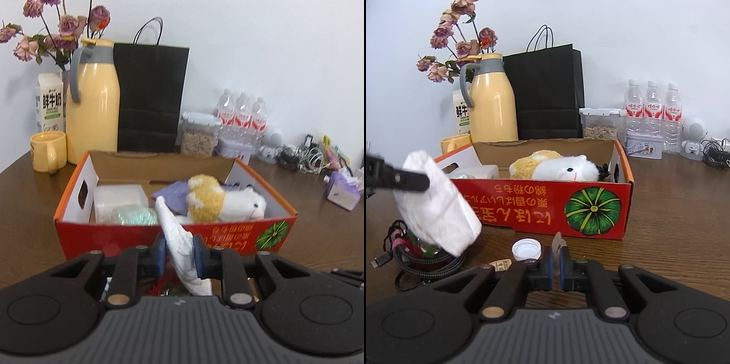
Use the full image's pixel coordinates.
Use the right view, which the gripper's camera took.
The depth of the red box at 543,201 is 0.220m.
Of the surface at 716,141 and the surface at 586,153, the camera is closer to the surface at 586,153.
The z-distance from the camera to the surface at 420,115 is 0.963m.
